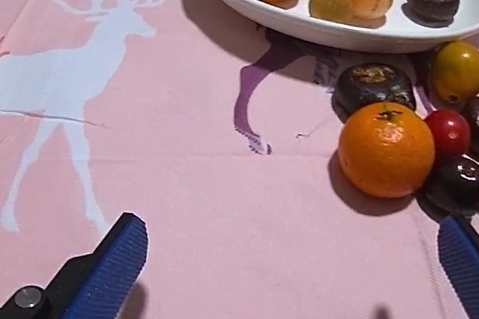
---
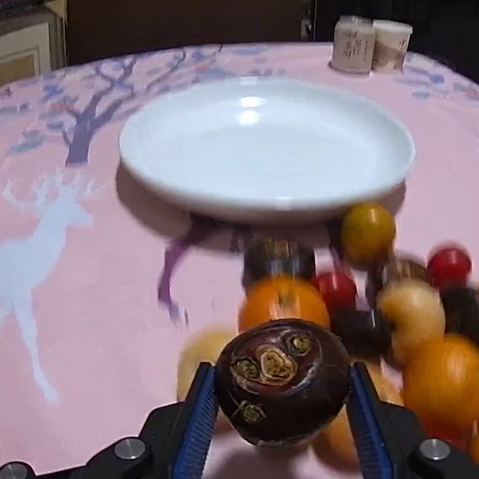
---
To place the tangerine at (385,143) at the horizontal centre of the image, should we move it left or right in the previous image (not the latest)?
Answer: left
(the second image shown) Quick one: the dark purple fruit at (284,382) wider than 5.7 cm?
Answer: No.
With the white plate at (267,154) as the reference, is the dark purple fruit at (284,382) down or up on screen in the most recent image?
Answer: down
